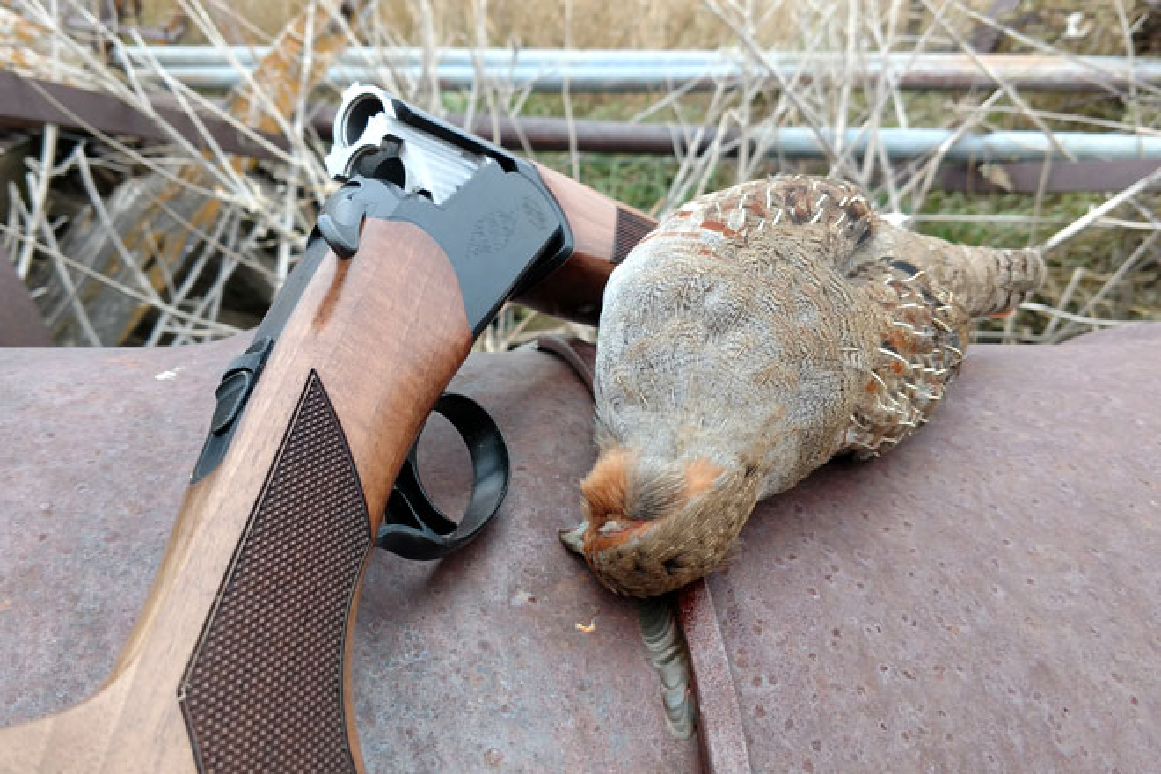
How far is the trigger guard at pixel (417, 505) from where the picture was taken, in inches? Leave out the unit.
16
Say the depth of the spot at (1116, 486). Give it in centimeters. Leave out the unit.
46
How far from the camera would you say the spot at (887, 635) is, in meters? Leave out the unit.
0.39
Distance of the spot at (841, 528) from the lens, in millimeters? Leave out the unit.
428
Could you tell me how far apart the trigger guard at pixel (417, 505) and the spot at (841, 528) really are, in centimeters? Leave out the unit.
17
